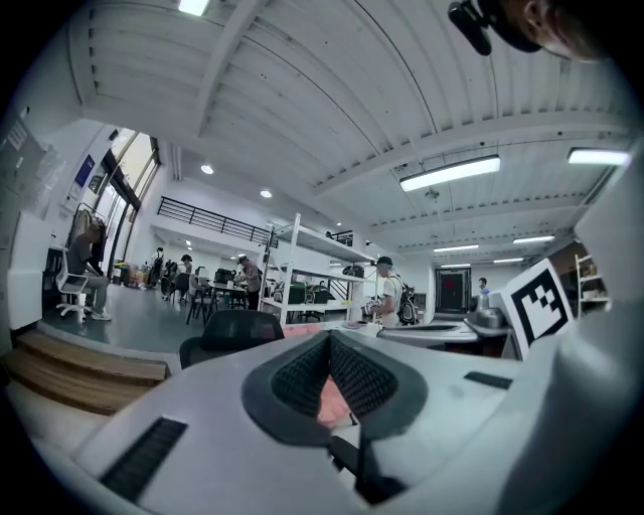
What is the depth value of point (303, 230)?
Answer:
161 centimetres
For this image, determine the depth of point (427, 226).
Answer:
288 centimetres
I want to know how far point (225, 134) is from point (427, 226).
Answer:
381 centimetres
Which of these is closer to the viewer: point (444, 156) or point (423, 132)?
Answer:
point (423, 132)
